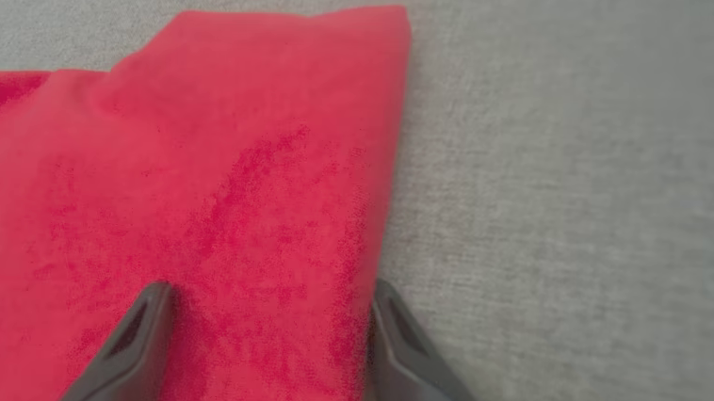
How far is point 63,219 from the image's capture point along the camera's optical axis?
116mm

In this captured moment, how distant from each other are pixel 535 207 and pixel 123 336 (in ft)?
0.282

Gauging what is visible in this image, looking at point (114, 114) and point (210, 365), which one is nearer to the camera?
point (210, 365)

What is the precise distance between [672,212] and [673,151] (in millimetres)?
13

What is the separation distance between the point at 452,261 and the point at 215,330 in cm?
5.2

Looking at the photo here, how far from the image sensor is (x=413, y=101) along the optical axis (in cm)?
12.3

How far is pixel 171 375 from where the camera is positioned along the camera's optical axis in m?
0.091

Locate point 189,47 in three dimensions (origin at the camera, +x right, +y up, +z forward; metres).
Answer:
(-0.050, 0.046, 0.138)

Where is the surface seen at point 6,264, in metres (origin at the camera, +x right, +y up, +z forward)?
(-0.098, -0.017, 0.112)

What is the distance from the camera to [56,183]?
0.120 metres

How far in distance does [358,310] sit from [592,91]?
0.067 metres

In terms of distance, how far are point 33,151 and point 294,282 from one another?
0.315ft

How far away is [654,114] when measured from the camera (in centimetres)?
10.4

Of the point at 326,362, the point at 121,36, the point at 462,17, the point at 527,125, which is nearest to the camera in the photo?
the point at 326,362

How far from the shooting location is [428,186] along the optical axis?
110mm

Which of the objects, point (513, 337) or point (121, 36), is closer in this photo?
point (513, 337)

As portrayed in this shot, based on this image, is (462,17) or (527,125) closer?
(527,125)

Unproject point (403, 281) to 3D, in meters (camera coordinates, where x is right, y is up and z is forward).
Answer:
(0.009, -0.017, 0.099)

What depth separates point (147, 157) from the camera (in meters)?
0.122

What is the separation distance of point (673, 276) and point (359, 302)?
0.053m

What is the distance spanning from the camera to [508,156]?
0.356 feet

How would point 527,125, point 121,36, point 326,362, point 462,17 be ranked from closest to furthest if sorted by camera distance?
point 326,362 < point 527,125 < point 462,17 < point 121,36

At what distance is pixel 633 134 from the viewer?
0.103 metres
